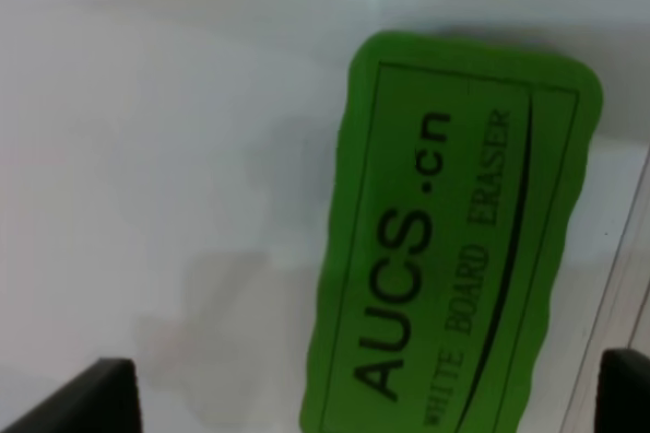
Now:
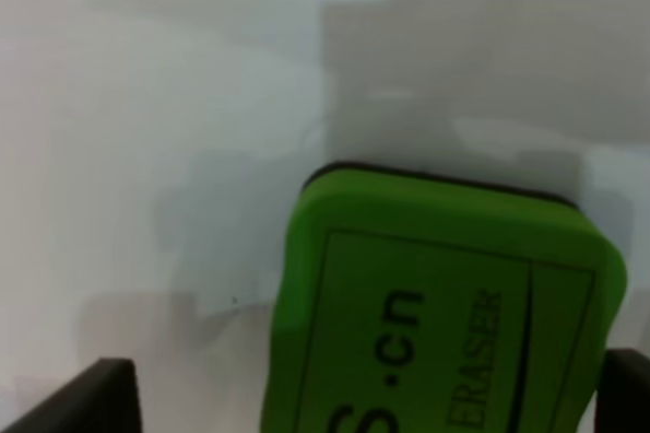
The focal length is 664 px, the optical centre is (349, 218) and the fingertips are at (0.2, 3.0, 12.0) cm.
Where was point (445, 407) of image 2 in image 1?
[466, 208]
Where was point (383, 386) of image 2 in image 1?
[420, 192]
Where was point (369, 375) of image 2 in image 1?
[410, 183]
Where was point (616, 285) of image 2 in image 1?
[595, 103]
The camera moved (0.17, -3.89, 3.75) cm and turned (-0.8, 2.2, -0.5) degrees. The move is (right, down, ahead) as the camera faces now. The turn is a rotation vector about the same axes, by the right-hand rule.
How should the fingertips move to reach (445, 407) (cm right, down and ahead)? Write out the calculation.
In image 1: (466, 208)
Lens distortion: small
With the camera's turn undone = (466, 208) rotated by (0.8, -2.2, 0.5) degrees = (440, 200)
Parallax in y = 200 − 407 = -207 px
Pixels from centre = 200 − 218 = -18 px
Depth = (focal length × move down − pixels from centre × move ahead) ÷ parallax = (664 × (-3.89) − (-18) × 3.75) ÷ (-207) = (-2582.96 − (-67.5)) ÷ (-207) = -2515.46 ÷ (-207) = 12.2 cm
Right of the camera = (x − centre x) × depth ÷ focal length = (445 − 349) × 12.2 ÷ 664 = 1.8 cm
Down from the camera = (y − centre y) × depth ÷ focal length = (407 − 218) × 12.2 ÷ 664 = 3.5 cm
Offset = (right, down, depth) − fingertips = (1.8, 3.5, 12.2) − (0.2, 3.0, 12.0) = (1.6, 0.5, 0.2) cm
Between the fingers? yes
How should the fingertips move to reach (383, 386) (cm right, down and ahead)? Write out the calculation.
In image 1: (420, 192)
Lens distortion: small
With the camera's turn undone = (420, 192) rotated by (0.8, -2.2, 0.5) degrees = (395, 183)
Parallax in y = 183 − 386 = -203 px
Pixels from centre = 183 − 218 = -35 px
Depth = (focal length × move down − pixels from centre × move ahead) ÷ parallax = (664 × (-3.89) − (-35) × 3.75) ÷ (-203) = (-2582.96 − (-131.25)) ÷ (-203) = -2451.71 ÷ (-203) = 12.1 cm
Right of the camera = (x − centre x) × depth ÷ focal length = (383 − 349) × 12.1 ÷ 664 = 0.6 cm
Down from the camera = (y − centre y) × depth ÷ focal length = (386 − 218) × 12.1 ÷ 664 = 3.1 cm
Offset = (right, down, depth) − fingertips = (0.6, 3.1, 12.1) − (0.2, 3.0, 12.0) = (0.4, 0.1, 0.1) cm
Between the fingers? yes
